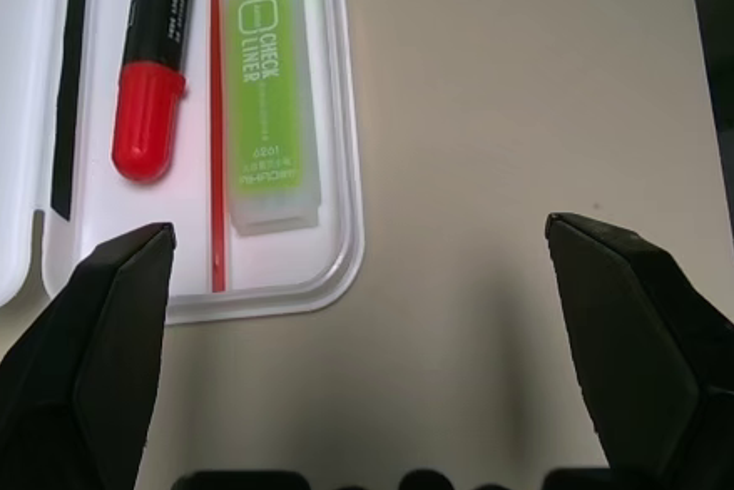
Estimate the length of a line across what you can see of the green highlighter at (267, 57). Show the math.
Real size ≈ 2.5 cm
Edges: (223, 60), (308, 56)
Size in the image = √((308 − 223)² + (60 − 56)²) = 85 px
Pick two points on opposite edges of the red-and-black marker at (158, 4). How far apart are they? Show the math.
Real size ≈ 1.7 cm
Edges: (131, 2), (187, 8)
Size in the image = √((187 − 131)² + (8 − 2)²) = 56 px
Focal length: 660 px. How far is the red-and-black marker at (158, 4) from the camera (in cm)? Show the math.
Distance = focal length × real size / size in the image = 660 × 1.7 / 56 = 20.0 cm
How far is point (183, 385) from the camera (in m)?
0.17
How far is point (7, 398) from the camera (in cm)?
8.1
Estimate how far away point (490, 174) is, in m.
0.18
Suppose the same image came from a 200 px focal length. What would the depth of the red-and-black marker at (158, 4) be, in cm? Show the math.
Distance = focal length × real size / size in the image = 200 × 1.7 / 56 = 6.1 cm
